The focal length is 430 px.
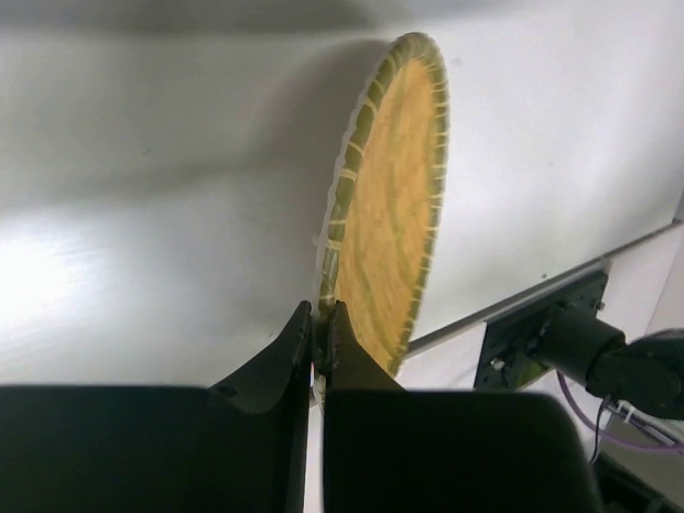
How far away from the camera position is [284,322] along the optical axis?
249 millimetres

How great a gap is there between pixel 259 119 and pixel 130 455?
0.599ft

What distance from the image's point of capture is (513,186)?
12.74 inches

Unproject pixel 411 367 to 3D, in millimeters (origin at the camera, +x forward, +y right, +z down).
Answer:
(329, 53, 84)

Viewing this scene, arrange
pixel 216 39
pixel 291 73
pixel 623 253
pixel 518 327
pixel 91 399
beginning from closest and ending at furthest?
1. pixel 91 399
2. pixel 216 39
3. pixel 291 73
4. pixel 518 327
5. pixel 623 253

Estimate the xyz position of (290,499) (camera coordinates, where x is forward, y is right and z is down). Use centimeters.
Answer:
(7.4, -0.9, 4.2)

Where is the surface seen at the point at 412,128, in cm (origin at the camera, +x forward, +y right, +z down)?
(21.1, 3.4, -6.2)

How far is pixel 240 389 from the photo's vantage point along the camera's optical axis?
0.075m

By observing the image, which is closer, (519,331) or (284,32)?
(284,32)

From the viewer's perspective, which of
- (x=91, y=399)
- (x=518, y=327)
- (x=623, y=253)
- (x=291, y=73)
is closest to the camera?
(x=91, y=399)

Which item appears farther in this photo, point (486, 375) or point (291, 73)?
point (486, 375)

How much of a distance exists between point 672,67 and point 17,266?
0.509 m

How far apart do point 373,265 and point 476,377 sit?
0.237 meters

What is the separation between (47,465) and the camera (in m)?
0.030

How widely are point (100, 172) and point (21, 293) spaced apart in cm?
5.7

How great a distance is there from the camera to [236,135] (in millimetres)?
192

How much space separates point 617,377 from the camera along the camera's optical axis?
1.148 feet

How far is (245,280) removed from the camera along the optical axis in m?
0.224

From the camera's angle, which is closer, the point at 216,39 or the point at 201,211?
the point at 216,39

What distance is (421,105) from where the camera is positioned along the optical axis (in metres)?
0.213

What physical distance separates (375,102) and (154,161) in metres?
0.096

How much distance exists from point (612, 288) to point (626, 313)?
0.090m

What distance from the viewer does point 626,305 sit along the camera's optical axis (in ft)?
1.816
